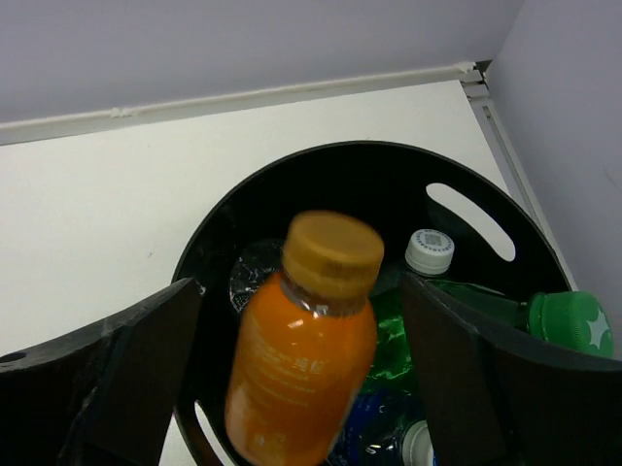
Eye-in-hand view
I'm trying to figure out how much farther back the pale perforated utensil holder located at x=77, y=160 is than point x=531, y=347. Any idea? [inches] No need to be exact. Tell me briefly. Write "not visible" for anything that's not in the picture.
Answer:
not visible
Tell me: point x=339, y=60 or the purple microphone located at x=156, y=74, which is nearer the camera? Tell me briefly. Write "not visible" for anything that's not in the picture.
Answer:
not visible
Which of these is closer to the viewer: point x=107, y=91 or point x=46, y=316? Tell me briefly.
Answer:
Point x=46, y=316, it seems.
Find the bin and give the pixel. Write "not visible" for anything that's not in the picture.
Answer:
x=340, y=156
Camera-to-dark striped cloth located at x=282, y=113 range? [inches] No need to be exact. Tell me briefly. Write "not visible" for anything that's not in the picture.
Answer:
not visible
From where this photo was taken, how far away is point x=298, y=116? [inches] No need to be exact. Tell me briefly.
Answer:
Its depth is about 20 inches.
